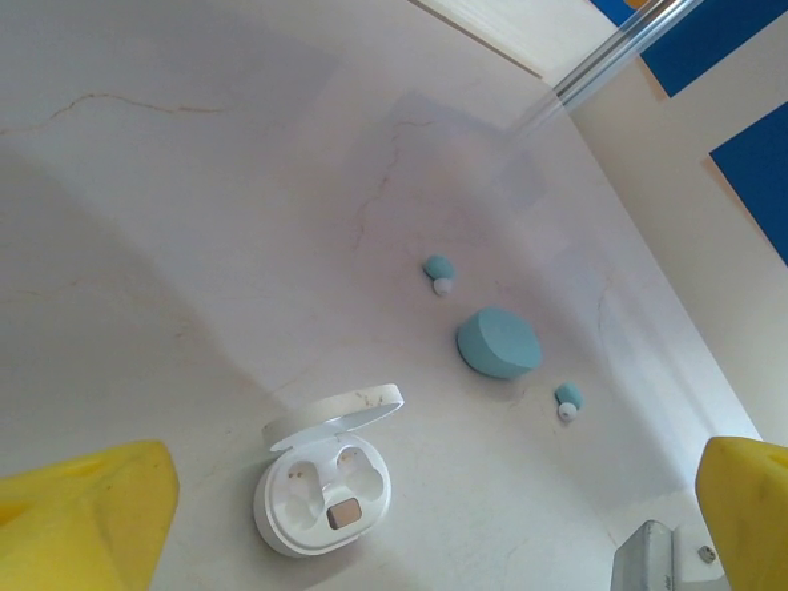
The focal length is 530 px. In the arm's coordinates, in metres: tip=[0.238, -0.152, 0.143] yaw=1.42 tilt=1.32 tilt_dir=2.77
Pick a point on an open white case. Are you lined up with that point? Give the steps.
Open white case: at (326, 487)
Where the gripper would land if lowered straight down: below the image
Error right in the image ≈ 0.042 m
Error up in the image ≈ 0.043 m
Image right, in the arm's axes = (cos(yaw), sin(yaw)) = (cos(1.42), sin(1.42)) = (0.150, 0.989)
Image up, in the arm's axes = (-sin(yaw), cos(yaw)) = (-0.989, 0.150)
Move = error right * image right + error up * image up = 0.042 * (0.150, 0.989) + 0.043 * (-0.989, 0.150) = (-0.036, 0.048) m
New position = tip + move = (0.238, -0.152) + (-0.036, 0.048) = (0.202, -0.104) m
Distance to move = sqrt((-0.036)^2 + 0.048^2) = 0.060 m
Lined up (within 0.02 m)? 0.060 >= 0.02, so no
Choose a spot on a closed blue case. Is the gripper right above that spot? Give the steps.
Closed blue case: at (498, 342)
Where the gripper would land if lowered straight down: below the image
Error right in the image ≈ 0.143 m
Error up in the image ≈ 0.158 m
Image right, in the arm's axes = (cos(yaw), sin(yaw)) = (cos(1.42), sin(1.42)) = (0.150, 0.989)
Image up, in the arm's axes = (-sin(yaw), cos(yaw)) = (-0.989, 0.150)
Move = error right * image right + error up * image up = 0.143 * (0.150, 0.989) + 0.158 * (-0.989, 0.150) = (-0.135, 0.165) m
New position = tip + move = (0.238, -0.152) + (-0.135, 0.165) = (0.103, 0.013) m
Distance to move = sqrt((-0.135)^2 + 0.165^2) = 0.213 m
Lined up (within 0.02 m)? 0.213 >= 0.02, so no
